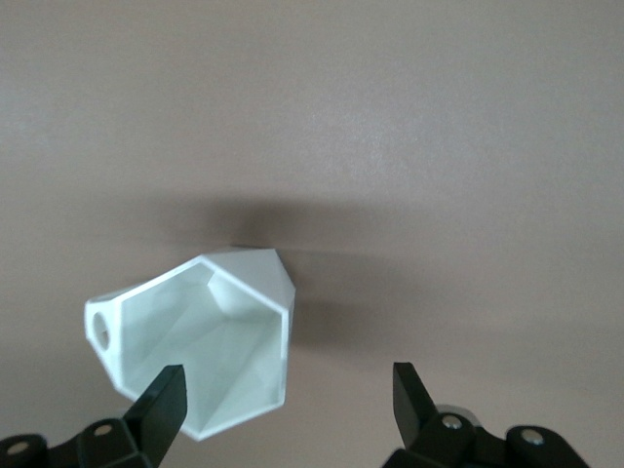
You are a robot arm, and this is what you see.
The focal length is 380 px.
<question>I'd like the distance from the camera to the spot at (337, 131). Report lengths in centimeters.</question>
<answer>24.7 cm, roughly.</answer>
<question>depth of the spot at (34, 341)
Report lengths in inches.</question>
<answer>I'd say 11.2 in.</answer>
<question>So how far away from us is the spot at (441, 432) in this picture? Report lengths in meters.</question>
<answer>About 0.102 m from the camera.</answer>
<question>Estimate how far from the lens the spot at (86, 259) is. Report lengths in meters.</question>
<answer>Roughly 0.271 m.</answer>
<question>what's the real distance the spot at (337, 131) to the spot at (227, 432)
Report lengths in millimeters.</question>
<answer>Around 237 mm.</answer>
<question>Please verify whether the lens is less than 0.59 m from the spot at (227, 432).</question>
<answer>Yes</answer>
